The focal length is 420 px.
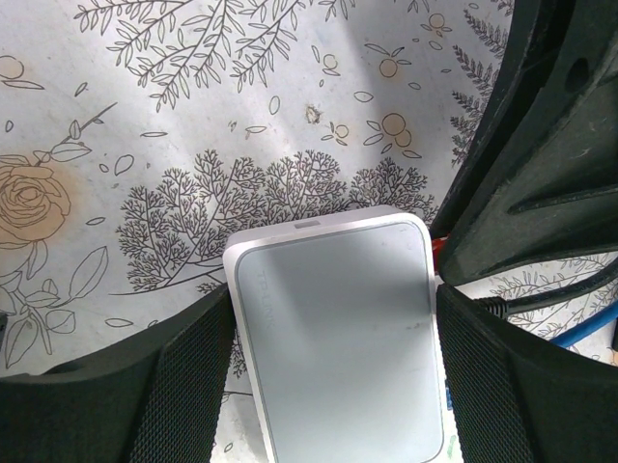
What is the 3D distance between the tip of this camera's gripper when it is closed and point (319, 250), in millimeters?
20

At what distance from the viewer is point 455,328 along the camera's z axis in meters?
0.119

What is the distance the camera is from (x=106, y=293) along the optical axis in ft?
0.506

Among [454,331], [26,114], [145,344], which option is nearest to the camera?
[145,344]

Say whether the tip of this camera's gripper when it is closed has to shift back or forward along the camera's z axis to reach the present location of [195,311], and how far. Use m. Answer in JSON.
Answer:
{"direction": "back", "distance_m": 0.031}

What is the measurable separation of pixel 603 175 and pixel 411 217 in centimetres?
6.0

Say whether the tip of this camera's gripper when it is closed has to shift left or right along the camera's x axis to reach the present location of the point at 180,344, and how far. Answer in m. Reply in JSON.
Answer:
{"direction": "left", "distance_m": 0.040}

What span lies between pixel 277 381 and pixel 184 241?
0.203 ft

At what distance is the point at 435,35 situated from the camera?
183 mm

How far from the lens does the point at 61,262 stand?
150mm

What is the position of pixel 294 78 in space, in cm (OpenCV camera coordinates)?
(-0.5, -6.1, 16.8)

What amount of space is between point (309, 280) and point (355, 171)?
0.198ft

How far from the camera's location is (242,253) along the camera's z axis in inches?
5.26

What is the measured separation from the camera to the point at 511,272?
0.661 feet

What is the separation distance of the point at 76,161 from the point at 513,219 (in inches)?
5.88

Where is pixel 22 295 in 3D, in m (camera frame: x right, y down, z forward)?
(-0.096, 0.022, 0.147)

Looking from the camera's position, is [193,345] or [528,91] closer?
[193,345]

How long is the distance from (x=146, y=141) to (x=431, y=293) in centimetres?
11.6

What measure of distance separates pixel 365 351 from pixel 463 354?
0.042 m

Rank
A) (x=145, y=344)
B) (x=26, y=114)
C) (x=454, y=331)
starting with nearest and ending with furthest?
(x=145, y=344) < (x=454, y=331) < (x=26, y=114)

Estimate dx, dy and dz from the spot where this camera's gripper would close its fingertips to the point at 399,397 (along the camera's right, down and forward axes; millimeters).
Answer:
(22, 41, 1)

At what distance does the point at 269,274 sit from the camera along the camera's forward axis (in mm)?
136

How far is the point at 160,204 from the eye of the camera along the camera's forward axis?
15.7 cm

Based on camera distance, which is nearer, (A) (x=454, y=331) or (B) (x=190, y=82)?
(A) (x=454, y=331)

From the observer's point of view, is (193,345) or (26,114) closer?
(193,345)

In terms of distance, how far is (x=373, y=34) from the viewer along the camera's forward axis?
0.576ft

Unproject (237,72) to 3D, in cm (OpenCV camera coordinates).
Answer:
(-2.7, -6.1, 16.2)
